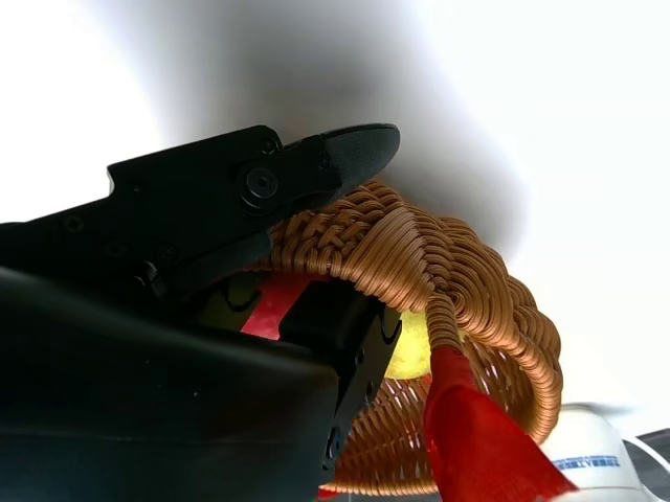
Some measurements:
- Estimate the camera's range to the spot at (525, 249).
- I'd say 253mm.
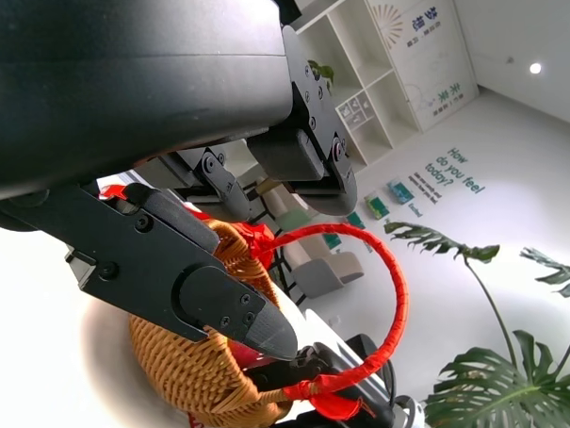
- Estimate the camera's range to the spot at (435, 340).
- I'd say 2587mm.
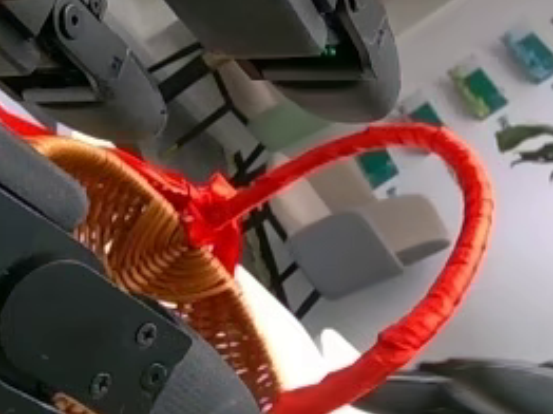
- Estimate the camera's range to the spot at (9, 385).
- I'd say 101mm.
